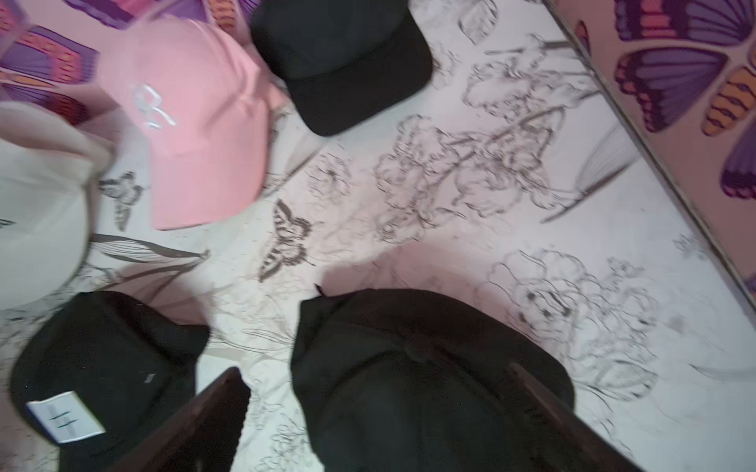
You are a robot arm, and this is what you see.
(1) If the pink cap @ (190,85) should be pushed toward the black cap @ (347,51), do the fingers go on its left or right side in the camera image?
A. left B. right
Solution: A. left
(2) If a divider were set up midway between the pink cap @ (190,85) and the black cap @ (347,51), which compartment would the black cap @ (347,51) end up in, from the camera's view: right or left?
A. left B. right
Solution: B. right
